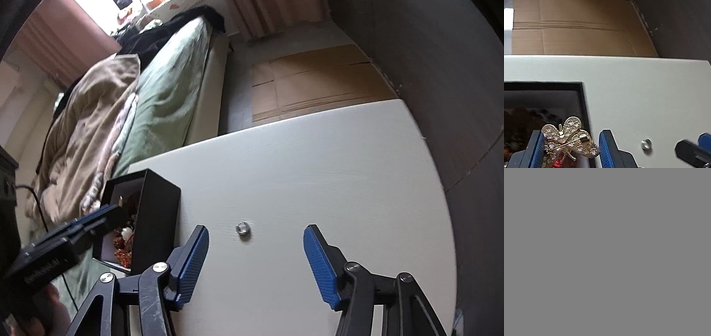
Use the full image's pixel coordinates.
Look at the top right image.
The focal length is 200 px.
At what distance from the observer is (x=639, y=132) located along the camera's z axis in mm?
235

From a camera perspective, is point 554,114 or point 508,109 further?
point 554,114

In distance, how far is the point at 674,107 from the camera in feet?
0.898

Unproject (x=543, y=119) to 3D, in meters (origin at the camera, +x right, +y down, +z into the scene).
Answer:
(-0.057, 0.032, 0.168)

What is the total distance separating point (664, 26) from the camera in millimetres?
938

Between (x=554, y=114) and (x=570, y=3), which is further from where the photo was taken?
(x=570, y=3)

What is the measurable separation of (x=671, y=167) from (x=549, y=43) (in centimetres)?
70.1

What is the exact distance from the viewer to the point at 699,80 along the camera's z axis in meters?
0.322

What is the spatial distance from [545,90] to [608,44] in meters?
0.769

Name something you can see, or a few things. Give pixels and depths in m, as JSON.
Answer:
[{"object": "white table", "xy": [649, 92], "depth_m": 0.268}, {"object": "open black jewelry box", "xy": [522, 87], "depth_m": 0.150}]

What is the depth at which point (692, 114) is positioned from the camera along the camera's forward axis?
0.283 meters

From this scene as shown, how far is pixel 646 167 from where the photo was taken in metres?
0.217

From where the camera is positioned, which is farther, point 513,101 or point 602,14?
point 602,14

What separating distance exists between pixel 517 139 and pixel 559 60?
11.6 cm

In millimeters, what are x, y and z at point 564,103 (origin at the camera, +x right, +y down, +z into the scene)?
(-40, 18, 184)

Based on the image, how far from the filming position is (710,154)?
0.148 m

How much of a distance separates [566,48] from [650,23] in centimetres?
50.0

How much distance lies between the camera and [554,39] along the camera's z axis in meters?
0.805
